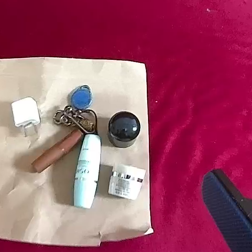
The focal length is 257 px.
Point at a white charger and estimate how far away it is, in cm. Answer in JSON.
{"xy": [25, 114], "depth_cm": 30.6}
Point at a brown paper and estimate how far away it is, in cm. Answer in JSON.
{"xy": [37, 208], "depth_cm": 27.7}
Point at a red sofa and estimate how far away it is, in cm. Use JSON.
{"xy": [228, 75], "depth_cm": 36.5}
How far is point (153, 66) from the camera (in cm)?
36.3
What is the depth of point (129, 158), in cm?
31.2
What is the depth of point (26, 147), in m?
0.311
